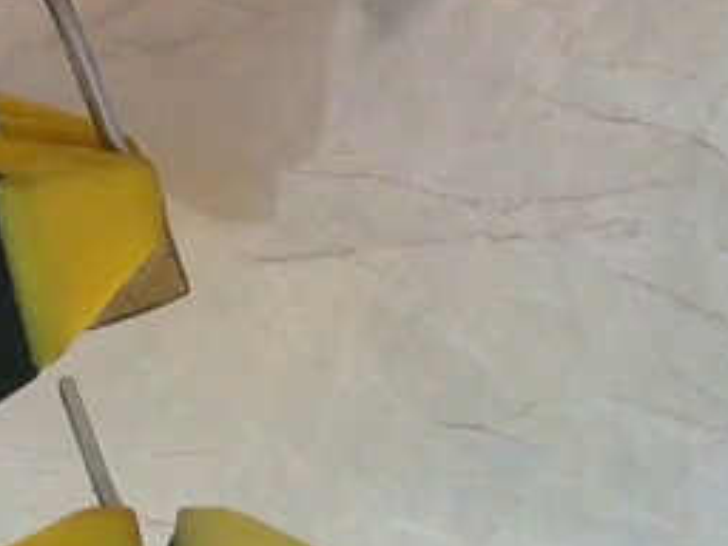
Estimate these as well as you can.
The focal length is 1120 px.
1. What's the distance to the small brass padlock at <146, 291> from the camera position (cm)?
21.3 cm
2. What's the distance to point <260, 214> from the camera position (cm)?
22.9 cm
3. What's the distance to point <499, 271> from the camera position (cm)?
20.2 cm
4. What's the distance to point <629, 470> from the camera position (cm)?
19.5 cm
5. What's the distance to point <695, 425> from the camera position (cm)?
18.8 cm
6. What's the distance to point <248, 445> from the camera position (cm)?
23.7 cm
